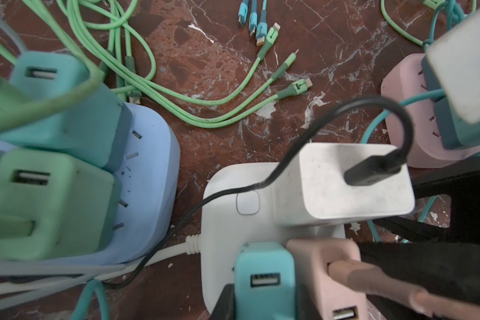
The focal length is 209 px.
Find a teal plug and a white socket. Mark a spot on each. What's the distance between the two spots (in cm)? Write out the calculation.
Teal plug: pixel (264, 267), depth ≈ 8.5 cm
White socket: pixel (221, 225), depth ≈ 13.2 cm
Difference in the image plane ≈ 2.9 cm
Depth difference = 13.2 - 8.5 = 4.7 cm
Straight-line distance = sqrt(difference in the image plane^2 + depth difference^2) = sqrt(2.9^2 + 4.7^2) = 5.5 cm
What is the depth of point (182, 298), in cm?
14.9
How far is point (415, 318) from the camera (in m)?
0.106
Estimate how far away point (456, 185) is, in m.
0.120
